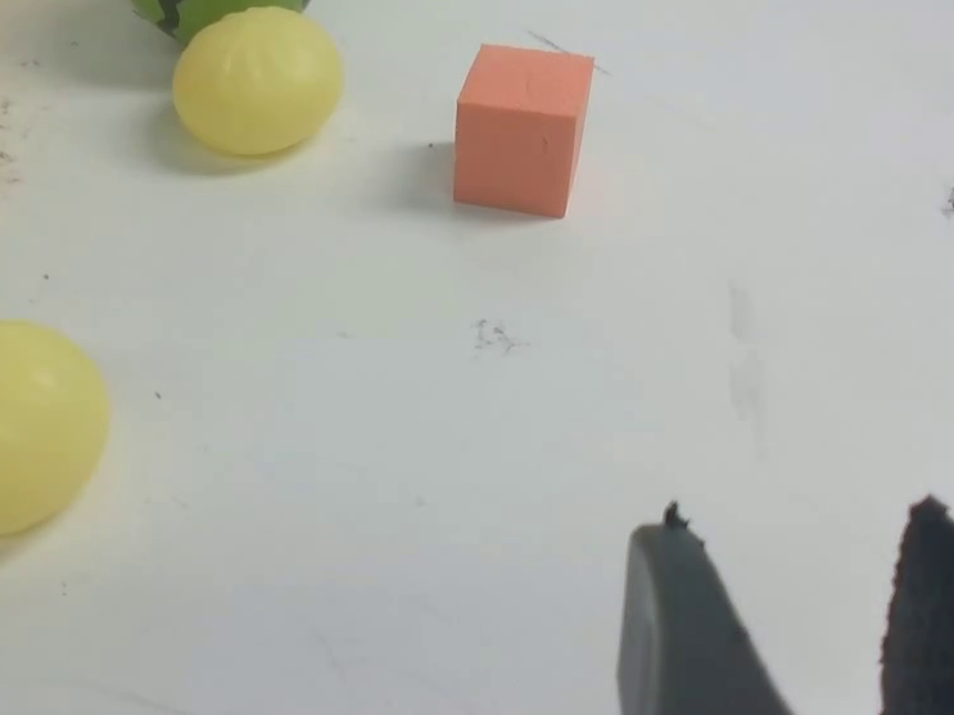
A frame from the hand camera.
Would the orange cube go between two walls 1.8 cm apart? Write 1 for yes and 0 for no.
0

